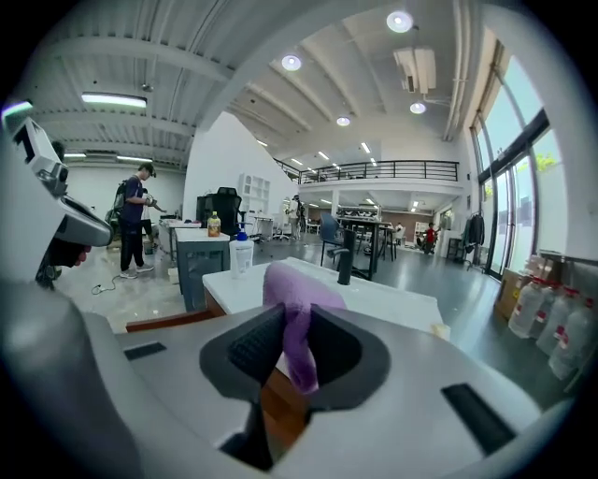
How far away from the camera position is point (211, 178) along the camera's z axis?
9.357 feet

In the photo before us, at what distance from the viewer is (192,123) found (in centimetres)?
212.5

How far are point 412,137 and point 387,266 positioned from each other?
18.731 ft

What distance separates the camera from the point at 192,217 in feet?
8.13

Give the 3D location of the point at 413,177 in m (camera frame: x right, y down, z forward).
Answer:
(4.466, -2.328, 4.379)

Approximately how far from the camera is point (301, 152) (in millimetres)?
7837

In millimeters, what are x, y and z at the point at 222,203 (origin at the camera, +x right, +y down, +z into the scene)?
(-1364, -595, 2303)

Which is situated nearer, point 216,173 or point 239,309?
point 239,309

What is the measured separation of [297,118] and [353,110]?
2.77 metres

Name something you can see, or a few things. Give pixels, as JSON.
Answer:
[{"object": "cloth", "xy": [293, 308]}]

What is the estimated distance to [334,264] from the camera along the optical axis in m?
2.25

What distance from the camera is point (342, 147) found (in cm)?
642.8

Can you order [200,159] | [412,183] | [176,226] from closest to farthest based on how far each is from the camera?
[176,226] → [200,159] → [412,183]

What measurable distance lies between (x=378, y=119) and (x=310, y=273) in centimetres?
768.4

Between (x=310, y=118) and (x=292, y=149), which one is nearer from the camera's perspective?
(x=310, y=118)

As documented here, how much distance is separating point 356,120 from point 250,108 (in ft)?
16.93

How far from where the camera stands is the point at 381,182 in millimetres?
5065

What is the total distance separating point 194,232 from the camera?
117.2cm
